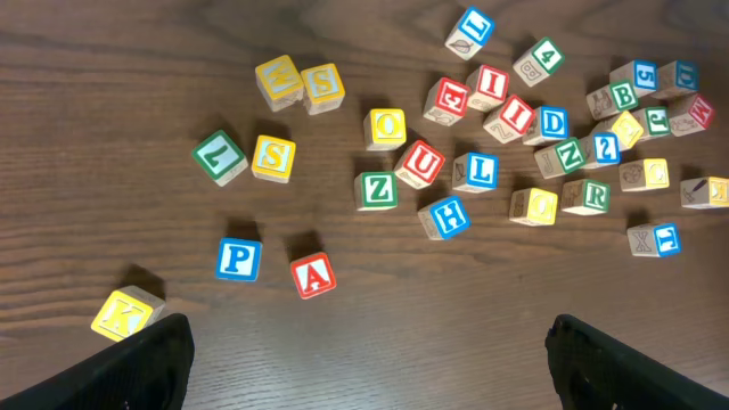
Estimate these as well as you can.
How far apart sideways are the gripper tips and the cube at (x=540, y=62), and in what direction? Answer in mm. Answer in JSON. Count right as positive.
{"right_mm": 169}

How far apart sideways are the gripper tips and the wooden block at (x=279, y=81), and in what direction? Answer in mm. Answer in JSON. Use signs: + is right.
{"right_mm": -71}

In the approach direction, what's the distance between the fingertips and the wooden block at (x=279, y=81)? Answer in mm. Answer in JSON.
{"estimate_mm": 243}

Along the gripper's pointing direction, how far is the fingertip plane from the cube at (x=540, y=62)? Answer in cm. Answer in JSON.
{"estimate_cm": 31.5}

